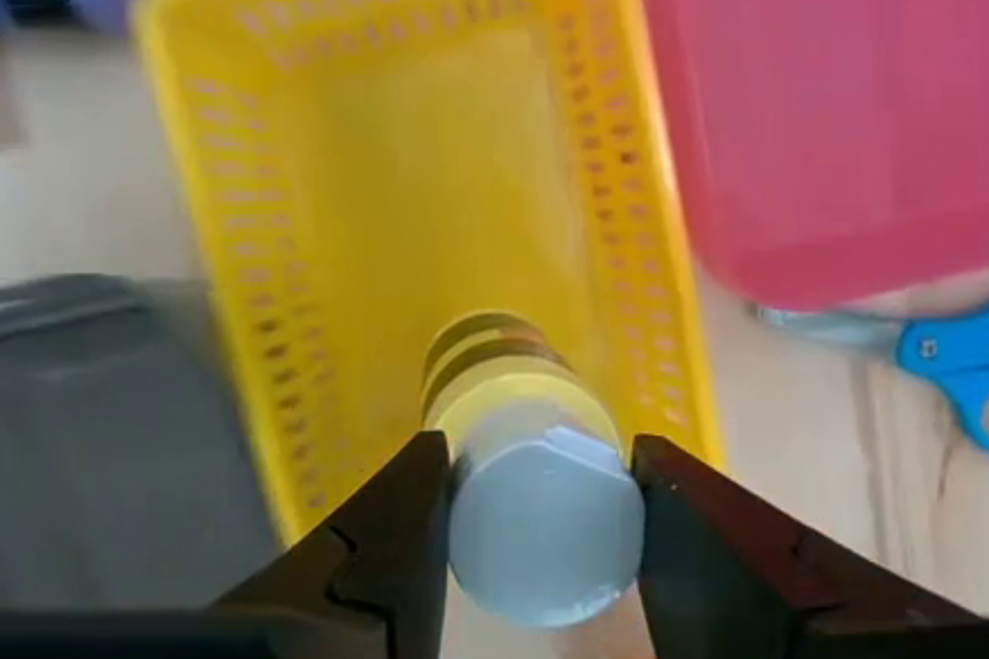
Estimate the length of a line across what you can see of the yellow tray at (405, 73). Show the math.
Actual size ≈ 11.2 cm
Edges: (207, 262), (668, 174)
Apparent size = √((668 − 207)² + (262 − 174)²) = 469 px
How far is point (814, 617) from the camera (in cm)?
5.8
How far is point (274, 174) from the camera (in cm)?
21.9
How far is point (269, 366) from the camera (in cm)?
19.1
